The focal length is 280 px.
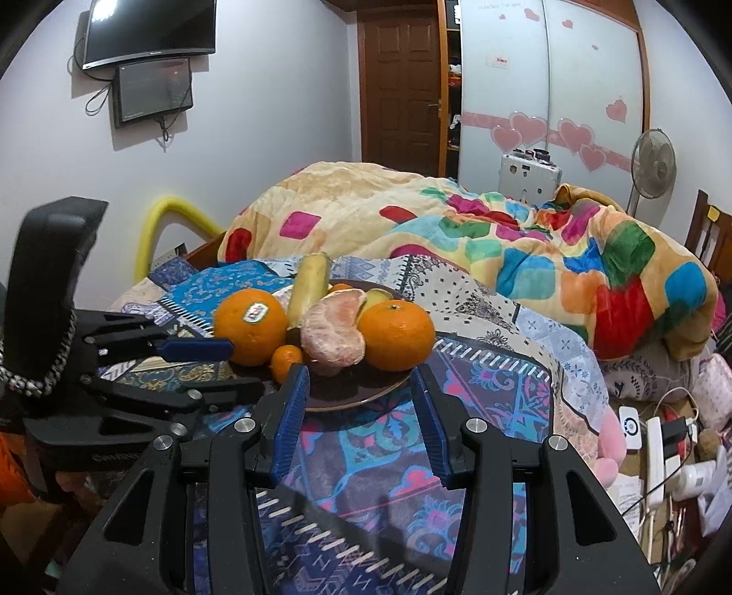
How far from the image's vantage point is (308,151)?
6.468 ft

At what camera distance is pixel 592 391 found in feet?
1.069

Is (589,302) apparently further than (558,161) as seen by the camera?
No

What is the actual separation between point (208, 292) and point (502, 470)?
0.408m

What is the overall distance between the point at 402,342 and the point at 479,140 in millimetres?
1969

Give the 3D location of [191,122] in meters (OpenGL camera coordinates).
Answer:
(-0.831, 0.907, -1.021)

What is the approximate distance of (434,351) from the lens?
26.6 cm

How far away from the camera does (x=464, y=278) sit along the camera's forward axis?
441 millimetres

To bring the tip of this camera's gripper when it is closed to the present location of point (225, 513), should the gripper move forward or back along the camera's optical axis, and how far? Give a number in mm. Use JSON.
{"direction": "back", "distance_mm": 85}

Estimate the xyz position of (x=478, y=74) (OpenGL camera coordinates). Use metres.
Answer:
(0.817, 1.541, -1.308)

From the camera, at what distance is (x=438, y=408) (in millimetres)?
88

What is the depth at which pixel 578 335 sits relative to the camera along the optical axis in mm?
373

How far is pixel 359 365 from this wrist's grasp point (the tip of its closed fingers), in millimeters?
118

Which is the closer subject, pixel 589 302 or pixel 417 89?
pixel 589 302

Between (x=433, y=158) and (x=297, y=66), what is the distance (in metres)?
1.436

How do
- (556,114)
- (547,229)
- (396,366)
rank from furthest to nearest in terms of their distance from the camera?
(556,114) > (547,229) > (396,366)

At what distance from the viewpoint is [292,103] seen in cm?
162.6

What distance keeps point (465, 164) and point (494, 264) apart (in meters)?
1.621

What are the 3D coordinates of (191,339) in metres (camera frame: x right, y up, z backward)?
(-0.112, -0.024, -0.166)

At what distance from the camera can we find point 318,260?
0.304 metres

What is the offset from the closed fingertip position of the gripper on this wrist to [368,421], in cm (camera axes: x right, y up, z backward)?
(0.7, -5.5, -7.7)

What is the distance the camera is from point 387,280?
45.1 cm

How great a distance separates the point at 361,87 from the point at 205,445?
9.710 ft

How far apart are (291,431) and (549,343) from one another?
45.2 centimetres

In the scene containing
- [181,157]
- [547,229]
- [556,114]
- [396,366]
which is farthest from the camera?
[556,114]

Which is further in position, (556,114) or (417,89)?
(417,89)

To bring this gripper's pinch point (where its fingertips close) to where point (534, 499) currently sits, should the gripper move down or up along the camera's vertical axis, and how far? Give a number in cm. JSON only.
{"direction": "down", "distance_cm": 2.0}
